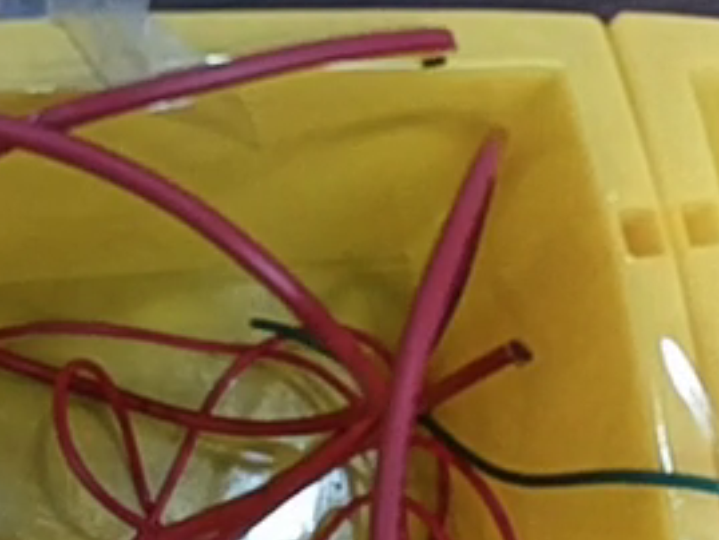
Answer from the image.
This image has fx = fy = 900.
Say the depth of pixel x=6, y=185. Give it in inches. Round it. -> 5 inches
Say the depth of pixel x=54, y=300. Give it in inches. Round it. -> 6 inches
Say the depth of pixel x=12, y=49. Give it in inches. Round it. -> 4 inches
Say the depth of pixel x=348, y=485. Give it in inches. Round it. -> 7 inches
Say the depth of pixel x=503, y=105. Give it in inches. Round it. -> 5 inches
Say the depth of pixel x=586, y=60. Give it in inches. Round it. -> 5 inches
